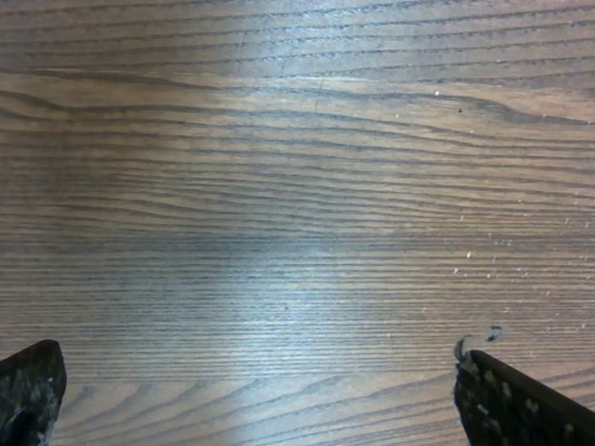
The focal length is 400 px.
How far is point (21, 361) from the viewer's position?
0.076 meters

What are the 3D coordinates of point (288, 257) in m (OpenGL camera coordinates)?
(-0.005, -0.017, -0.202)

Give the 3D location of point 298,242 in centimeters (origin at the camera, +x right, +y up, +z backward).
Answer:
(0.0, -1.0, -20.0)

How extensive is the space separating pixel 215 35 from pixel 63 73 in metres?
0.063

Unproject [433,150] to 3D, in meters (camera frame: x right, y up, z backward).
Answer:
(0.063, 0.034, -0.192)

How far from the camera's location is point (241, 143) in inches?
6.94

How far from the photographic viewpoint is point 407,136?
0.616 feet

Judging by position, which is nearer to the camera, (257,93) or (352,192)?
(257,93)

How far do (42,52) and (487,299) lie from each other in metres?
0.247

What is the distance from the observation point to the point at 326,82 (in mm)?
172

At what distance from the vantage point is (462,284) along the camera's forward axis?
0.226 meters

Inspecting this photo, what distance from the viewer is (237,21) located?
15.7 centimetres

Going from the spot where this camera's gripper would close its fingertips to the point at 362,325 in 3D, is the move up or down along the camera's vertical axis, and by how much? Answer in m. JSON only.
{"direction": "down", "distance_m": 0.023}

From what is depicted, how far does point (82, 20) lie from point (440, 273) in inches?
8.01

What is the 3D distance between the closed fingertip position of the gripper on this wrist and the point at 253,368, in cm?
14.1

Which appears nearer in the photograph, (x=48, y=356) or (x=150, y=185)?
(x=48, y=356)

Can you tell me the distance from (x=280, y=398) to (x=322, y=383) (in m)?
0.027

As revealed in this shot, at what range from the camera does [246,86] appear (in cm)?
16.7

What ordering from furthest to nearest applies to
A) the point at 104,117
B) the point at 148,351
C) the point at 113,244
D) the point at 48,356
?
the point at 148,351, the point at 113,244, the point at 104,117, the point at 48,356

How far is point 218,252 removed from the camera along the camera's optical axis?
19.5cm

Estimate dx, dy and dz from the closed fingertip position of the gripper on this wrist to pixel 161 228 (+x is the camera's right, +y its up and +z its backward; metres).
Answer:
(-0.056, 0.031, -0.091)

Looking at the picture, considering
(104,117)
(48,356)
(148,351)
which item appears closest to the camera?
(48,356)

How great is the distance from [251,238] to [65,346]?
0.115 metres

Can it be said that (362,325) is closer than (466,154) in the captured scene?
No

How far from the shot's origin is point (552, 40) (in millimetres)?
181

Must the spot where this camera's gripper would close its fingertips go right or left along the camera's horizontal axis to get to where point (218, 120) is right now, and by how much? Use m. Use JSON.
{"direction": "left", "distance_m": 0.025}

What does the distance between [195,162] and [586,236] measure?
0.685 feet
